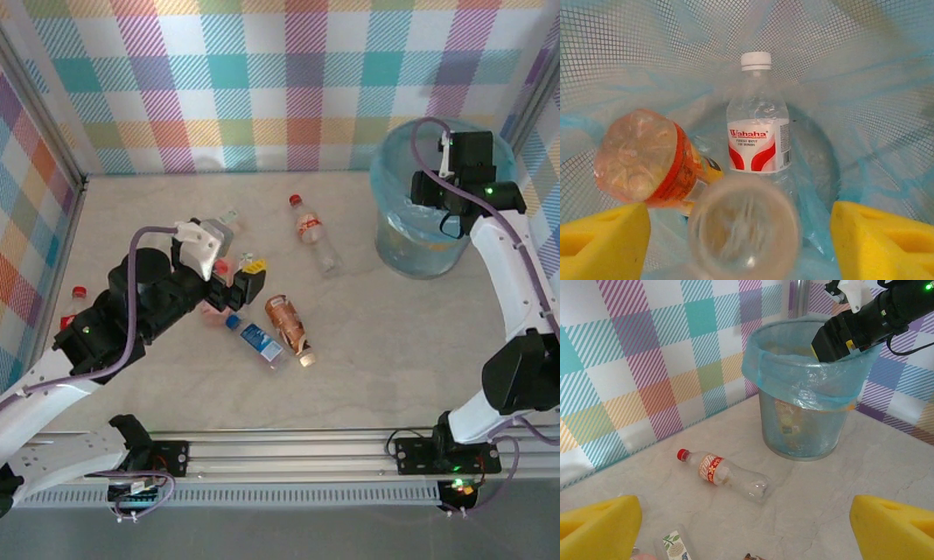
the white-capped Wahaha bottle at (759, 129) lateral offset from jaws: right: 2.2cm
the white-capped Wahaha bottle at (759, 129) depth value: 27.8cm
